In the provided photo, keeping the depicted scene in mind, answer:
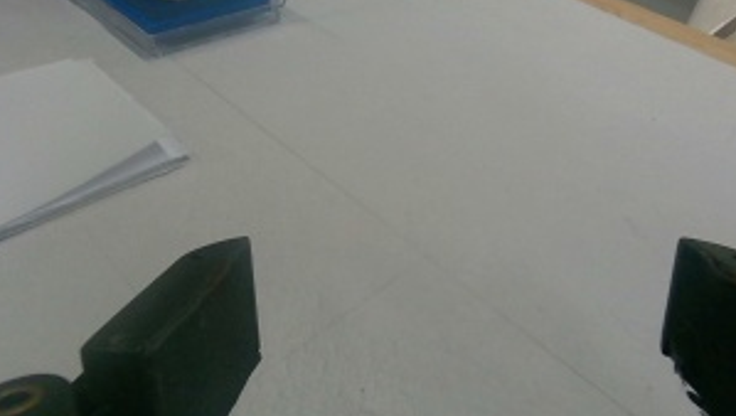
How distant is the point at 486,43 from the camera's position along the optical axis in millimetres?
355

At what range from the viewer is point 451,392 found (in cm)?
16.8

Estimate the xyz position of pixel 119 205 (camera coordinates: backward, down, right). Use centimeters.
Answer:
(-22.4, -0.1, -9.9)

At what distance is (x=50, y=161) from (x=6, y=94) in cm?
6.3

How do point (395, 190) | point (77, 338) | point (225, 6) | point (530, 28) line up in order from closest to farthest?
point (77, 338)
point (395, 190)
point (225, 6)
point (530, 28)

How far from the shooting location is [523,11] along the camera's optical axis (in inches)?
15.63

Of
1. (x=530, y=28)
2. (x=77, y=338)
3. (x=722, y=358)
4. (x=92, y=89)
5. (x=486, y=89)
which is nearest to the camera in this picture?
(x=722, y=358)

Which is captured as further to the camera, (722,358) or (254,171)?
(254,171)

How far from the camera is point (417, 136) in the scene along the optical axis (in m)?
0.27

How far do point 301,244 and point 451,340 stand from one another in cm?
7.0

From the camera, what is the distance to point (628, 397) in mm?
168

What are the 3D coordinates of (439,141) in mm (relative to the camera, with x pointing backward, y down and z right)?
(-270, -33, 37)

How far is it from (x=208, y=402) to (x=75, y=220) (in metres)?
0.17

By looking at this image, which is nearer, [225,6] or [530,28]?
[225,6]

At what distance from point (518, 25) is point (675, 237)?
0.684 ft

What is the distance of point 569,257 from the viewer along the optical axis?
21.5 cm

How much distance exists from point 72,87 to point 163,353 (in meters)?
0.26

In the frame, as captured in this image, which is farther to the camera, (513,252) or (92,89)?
(92,89)

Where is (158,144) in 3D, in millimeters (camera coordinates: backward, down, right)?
(-250, -28, -93)

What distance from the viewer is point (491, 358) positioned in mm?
178

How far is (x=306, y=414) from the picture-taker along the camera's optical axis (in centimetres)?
16.1

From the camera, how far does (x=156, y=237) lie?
0.697ft

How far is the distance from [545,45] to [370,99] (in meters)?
0.14
